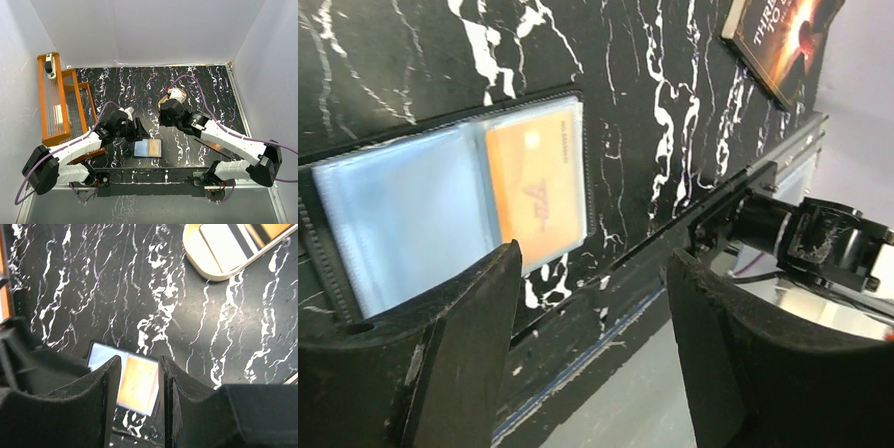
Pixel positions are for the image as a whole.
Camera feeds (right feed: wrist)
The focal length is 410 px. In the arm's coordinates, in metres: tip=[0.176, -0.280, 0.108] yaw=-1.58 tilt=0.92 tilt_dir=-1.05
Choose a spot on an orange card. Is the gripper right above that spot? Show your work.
Orange card: at (537, 183)
Where the gripper would land: (466, 189)
Offset right in the image ≈ 0.042 m
Offset up in the image ≈ -0.010 m
Image right, in the arm's axes = (cos(yaw), sin(yaw)) = (cos(-1.58), sin(-1.58)) = (-0.009, -1.000)
Image up, in the arm's axes = (-sin(yaw), cos(yaw)) = (1.000, -0.009)
Move = offset right × image right + offset up × image up = 0.042 × (-0.009, -1.000) + (-0.010) × (1.000, -0.009) = (-0.010, -0.042) m
Target = tip + move = (0.176, -0.280) + (-0.010, -0.042) = (0.166, -0.322) m
Length of the move = √((-0.010)² + (-0.042)²) = 0.043 m
Lined up (within 0.02 m)? 0.043 ≥ 0.02, so no
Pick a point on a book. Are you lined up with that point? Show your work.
Book: at (786, 17)
Where the gripper would land: (466, 189)
Offset right in the image ≈ 0.368 m
Offset up in the image ≈ 0.070 m
Image right, in the arm's axes = (cos(yaw), sin(yaw)) = (cos(-1.58), sin(-1.58)) = (-0.009, -1.000)
Image up, in the arm's axes = (-sin(yaw), cos(yaw)) = (1.000, -0.009)
Move = offset right × image right + offset up × image up = 0.368 × (-0.009, -1.000) + 0.070 × (1.000, -0.009) = (0.067, -0.369) m
Target = tip + move = (0.176, -0.280) + (0.067, -0.369) = (0.243, -0.649) m
Length of the move = √(0.067² + (-0.369)²) = 0.375 m
Lined up (within 0.02 m)? 0.375 ≥ 0.02, so no
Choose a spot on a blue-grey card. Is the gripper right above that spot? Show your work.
Blue-grey card: at (408, 210)
Where the gripper would land: (466, 189)
Offset right in the image ≈ -0.029 m
Offset up in the image ≈ -0.001 m
Image right, in the arm's axes = (cos(yaw), sin(yaw)) = (cos(-1.58), sin(-1.58)) = (-0.009, -1.000)
Image up, in the arm's axes = (-sin(yaw), cos(yaw)) = (1.000, -0.009)
Move = offset right × image right + offset up × image up = -0.029 × (-0.009, -1.000) + (-0.001) × (1.000, -0.009) = (-0.001, 0.029) m
Target = tip + move = (0.176, -0.280) + (-0.001, 0.029) = (0.175, -0.251) m
Length of the move = √((-0.001)² + 0.029²) = 0.029 m
Lined up (within 0.02 m)? 0.029 ≥ 0.02, so no
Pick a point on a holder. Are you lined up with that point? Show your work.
Holder: at (303, 210)
Where the gripper would land: (466, 189)
Offset right in the image ≈ -0.065 m
Offset up in the image ≈ 0.009 m (measured parallel to the ground, though from here the point appears below the landing spot)
Image right, in the arm's axes = (cos(yaw), sin(yaw)) = (cos(-1.58), sin(-1.58)) = (-0.009, -1.000)
Image up, in the arm's axes = (-sin(yaw), cos(yaw)) = (1.000, -0.009)
Move = offset right × image right + offset up × image up = -0.065 × (-0.009, -1.000) + 0.009 × (1.000, -0.009) = (0.010, 0.065) m
Target = tip + move = (0.176, -0.280) + (0.010, 0.065) = (0.186, -0.215) m
Length of the move = √(0.010² + 0.065²) = 0.066 m
Lined up (within 0.02 m)? 0.066 ≥ 0.02, so no
